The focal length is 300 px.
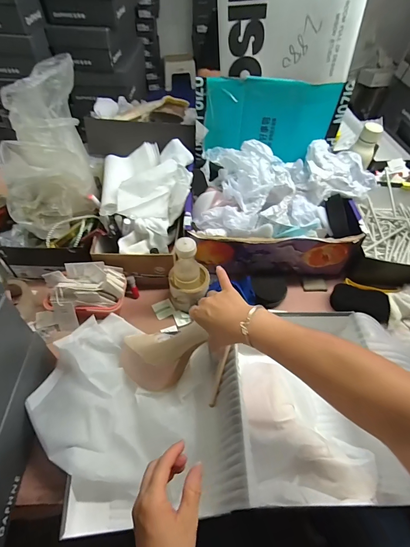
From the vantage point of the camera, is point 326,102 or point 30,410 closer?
point 30,410

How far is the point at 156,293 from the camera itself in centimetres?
72.4

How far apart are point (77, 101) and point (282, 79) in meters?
0.61

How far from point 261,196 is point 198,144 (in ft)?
0.81

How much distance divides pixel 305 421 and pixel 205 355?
0.21 metres

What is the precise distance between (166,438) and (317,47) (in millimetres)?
788

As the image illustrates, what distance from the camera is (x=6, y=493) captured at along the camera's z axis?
45.5 centimetres

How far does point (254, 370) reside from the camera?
21.74 inches

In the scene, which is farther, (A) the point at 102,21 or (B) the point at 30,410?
(A) the point at 102,21

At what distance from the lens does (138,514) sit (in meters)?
0.32

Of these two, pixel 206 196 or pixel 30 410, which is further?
pixel 206 196

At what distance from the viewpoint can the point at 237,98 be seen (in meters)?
0.70

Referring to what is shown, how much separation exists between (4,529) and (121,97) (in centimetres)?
96.1

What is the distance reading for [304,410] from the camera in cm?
55.0

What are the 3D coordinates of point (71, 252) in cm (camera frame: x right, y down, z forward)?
(-29.0, -4.6, 65.9)

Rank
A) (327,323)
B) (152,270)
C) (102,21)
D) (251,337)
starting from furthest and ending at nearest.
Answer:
(102,21) → (152,270) → (327,323) → (251,337)

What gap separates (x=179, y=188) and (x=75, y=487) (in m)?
0.59

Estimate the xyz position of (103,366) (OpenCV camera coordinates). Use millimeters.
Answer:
(-186, 170, 552)

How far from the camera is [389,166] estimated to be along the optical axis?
3.175 feet

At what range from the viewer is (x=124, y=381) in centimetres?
56.2

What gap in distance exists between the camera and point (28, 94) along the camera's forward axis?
641mm

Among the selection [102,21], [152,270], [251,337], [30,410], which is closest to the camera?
[251,337]

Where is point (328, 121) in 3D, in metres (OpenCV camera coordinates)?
(0.299, -0.368, 0.733)
